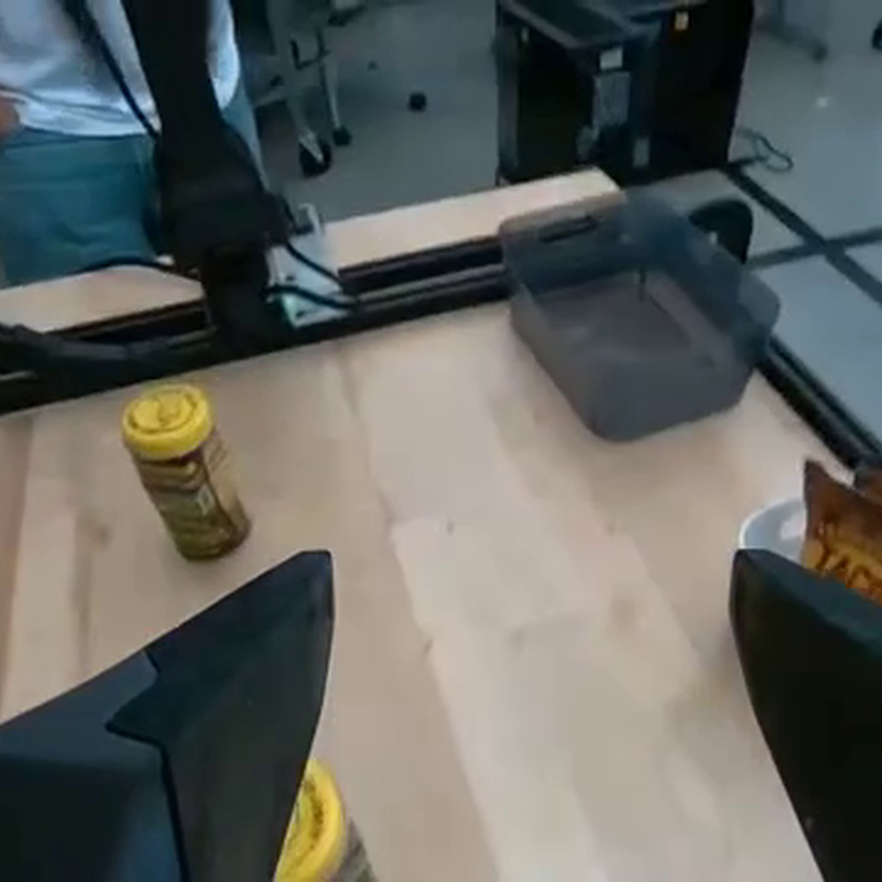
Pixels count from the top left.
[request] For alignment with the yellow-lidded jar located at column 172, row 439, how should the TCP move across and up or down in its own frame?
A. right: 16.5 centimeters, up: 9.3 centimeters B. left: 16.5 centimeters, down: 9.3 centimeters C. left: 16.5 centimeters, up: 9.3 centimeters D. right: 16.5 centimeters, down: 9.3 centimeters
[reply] B
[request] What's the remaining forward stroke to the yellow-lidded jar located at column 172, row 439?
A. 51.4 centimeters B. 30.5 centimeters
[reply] B
